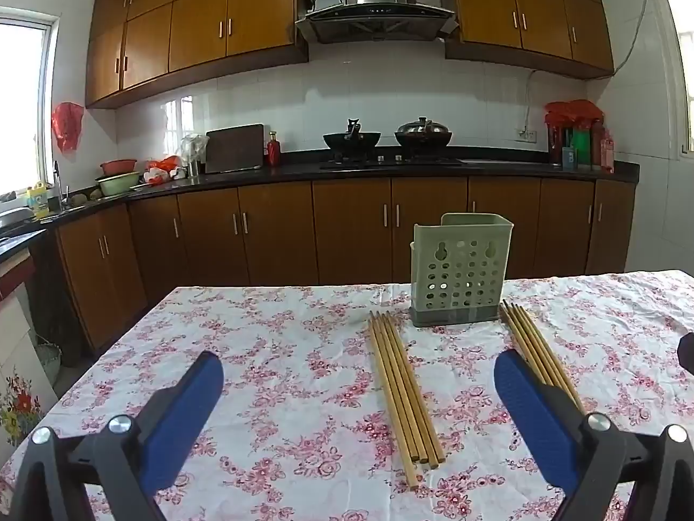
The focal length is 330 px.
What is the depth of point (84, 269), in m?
1.177
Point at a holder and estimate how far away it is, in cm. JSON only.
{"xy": [461, 269], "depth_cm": 40.4}
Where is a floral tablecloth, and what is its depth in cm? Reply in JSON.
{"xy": [276, 498], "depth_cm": 19.4}
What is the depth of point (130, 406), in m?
0.267
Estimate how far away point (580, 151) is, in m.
1.663
